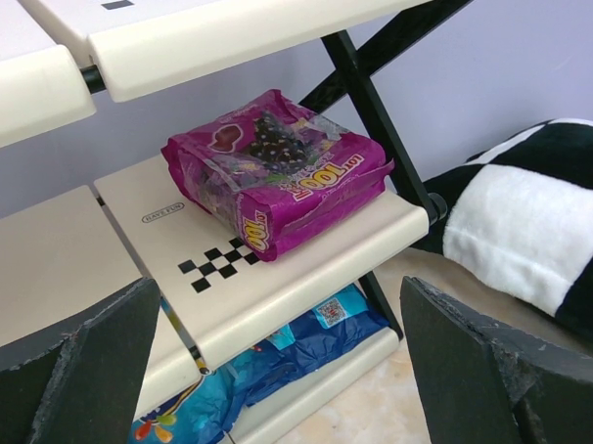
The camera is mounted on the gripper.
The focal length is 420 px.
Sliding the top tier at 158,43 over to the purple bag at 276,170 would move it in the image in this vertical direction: down.
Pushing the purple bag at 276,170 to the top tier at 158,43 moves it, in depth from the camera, closer
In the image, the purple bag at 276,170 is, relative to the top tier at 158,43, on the right.
